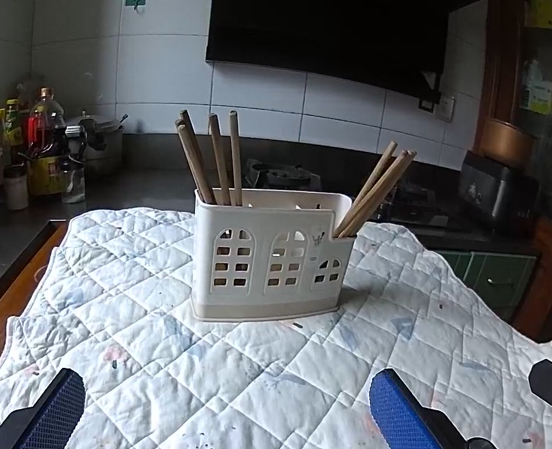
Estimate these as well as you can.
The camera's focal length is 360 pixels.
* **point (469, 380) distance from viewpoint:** 35.1 cm
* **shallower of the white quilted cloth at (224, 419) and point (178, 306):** The white quilted cloth at (224, 419)
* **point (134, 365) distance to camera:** 30.7 cm
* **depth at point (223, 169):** 32.0 cm
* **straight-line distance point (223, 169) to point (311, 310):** 21.9 cm
